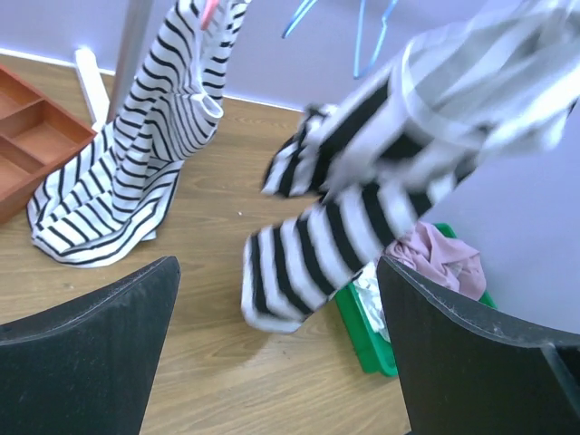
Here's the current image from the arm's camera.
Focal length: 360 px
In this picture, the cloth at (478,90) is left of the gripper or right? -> right
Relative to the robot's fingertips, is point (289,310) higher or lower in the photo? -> lower
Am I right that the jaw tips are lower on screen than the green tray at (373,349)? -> no
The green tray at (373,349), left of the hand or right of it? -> right
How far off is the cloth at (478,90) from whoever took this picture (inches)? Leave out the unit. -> 9.5
